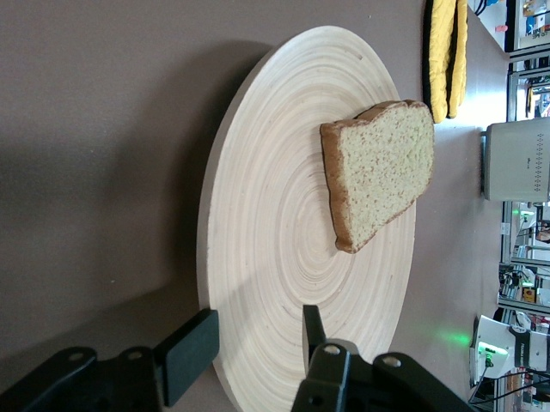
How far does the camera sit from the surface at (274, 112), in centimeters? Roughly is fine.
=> 20
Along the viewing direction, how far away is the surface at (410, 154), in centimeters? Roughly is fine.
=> 32
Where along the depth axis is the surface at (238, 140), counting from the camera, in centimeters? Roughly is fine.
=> 17
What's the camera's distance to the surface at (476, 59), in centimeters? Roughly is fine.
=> 91
